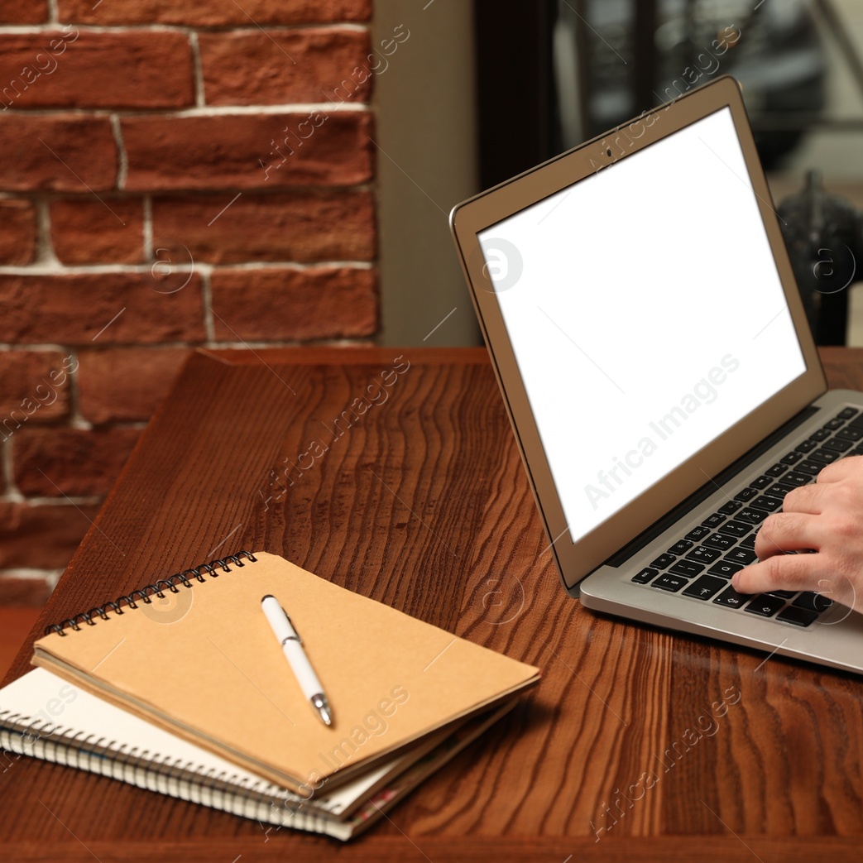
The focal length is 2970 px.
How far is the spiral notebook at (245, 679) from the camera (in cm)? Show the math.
Opposite edges: (33, 660), (537, 673)
Real size across the view: about 26.5 cm
Size in the image = sqrt((537 - 33)^2 + (673 - 660)^2) = 504 px
Distance from the camera = focal length * real size / size in the image = 2970 * 26.5 / 504 = 156.2 cm
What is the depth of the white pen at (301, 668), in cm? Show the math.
Opposite edges: (267, 594), (330, 726)
Real size across the view: about 7.7 cm
Size in the image = sqrt((330 - 267)^2 + (726 - 594)^2) = 146 px
Distance from the camera = focal length * real size / size in the image = 2970 * 7.7 / 146 = 156.6 cm
